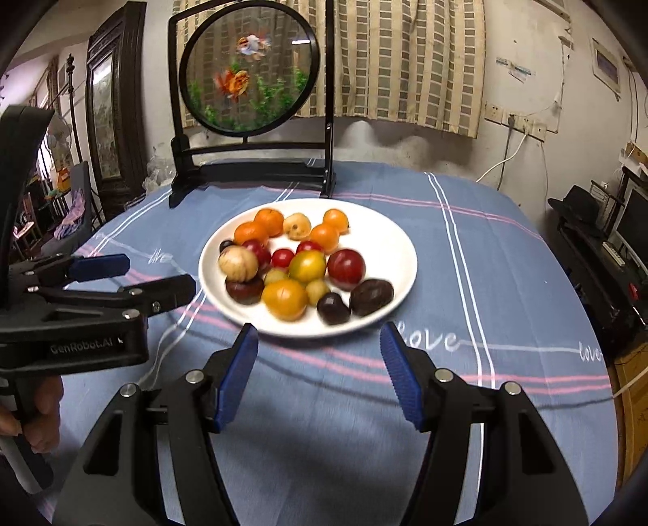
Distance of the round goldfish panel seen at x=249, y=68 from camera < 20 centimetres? no
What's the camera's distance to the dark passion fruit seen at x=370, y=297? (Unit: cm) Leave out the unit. 22
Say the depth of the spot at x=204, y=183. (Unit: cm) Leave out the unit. 52
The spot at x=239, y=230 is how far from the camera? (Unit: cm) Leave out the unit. 30
